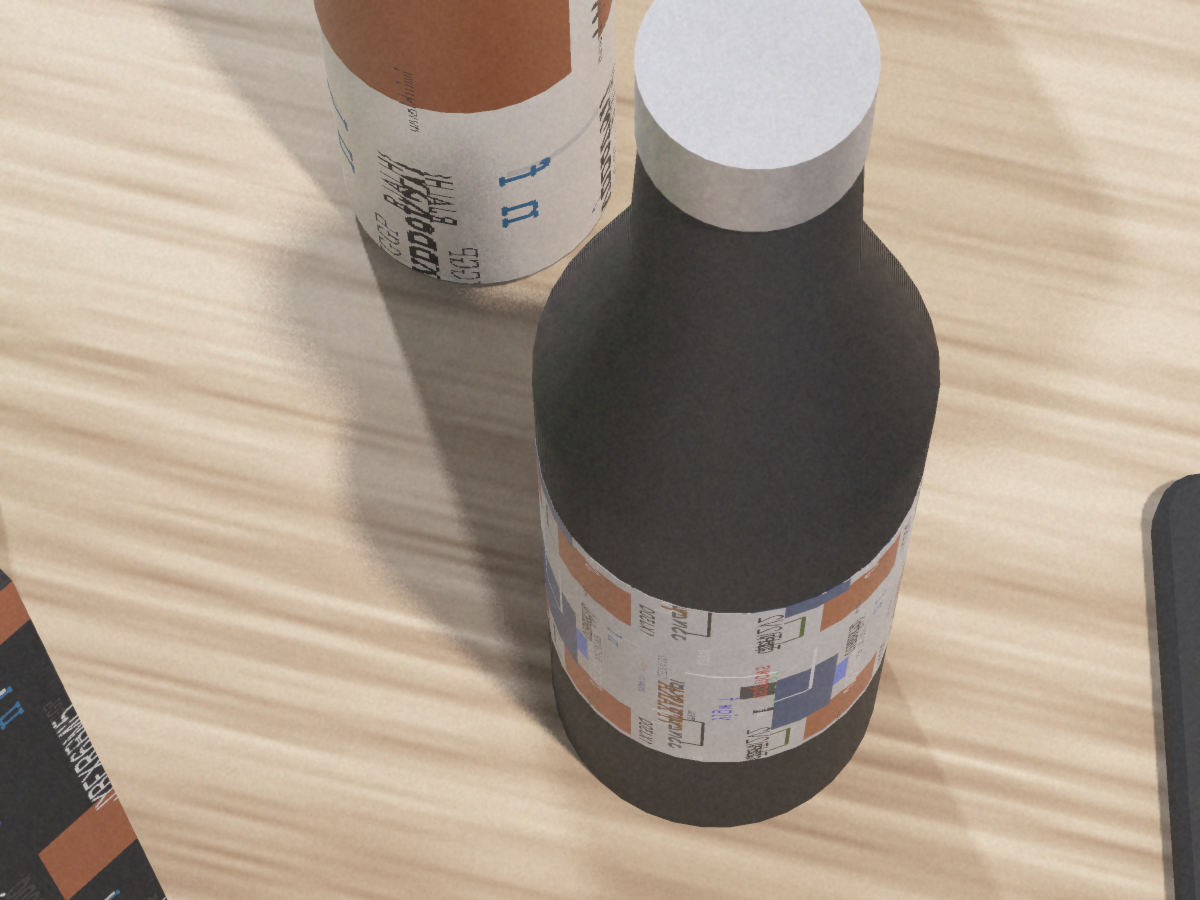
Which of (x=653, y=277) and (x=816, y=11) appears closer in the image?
(x=816, y=11)

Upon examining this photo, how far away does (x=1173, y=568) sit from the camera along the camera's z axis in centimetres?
62.1

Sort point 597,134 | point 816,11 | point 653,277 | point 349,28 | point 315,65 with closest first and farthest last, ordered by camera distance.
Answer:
1. point 816,11
2. point 653,277
3. point 349,28
4. point 597,134
5. point 315,65

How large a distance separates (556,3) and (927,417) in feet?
0.374

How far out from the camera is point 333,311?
0.656 metres

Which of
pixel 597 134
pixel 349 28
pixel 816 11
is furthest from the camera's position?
pixel 597 134

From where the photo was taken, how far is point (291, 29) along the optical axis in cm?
68.0

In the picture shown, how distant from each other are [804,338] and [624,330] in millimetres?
26

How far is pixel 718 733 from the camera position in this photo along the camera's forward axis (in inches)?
22.21

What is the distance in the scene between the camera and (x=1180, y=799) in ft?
1.989

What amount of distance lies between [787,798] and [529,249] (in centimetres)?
11.6

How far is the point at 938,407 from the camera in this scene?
64.7cm

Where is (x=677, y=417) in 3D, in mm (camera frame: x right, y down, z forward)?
(11, -4, 469)

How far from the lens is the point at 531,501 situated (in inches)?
25.22

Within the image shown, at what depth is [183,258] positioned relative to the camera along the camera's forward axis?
0.660 metres

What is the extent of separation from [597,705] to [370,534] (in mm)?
79

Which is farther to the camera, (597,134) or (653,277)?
(597,134)

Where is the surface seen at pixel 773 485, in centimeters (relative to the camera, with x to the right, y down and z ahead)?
(2.4, 0.5, 47.7)

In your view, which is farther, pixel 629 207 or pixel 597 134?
pixel 597 134

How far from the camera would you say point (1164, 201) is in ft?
2.176

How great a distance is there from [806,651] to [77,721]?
12.0cm

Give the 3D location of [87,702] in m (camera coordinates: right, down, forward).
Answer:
(-0.094, 0.046, 0.626)

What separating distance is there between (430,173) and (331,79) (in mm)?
24
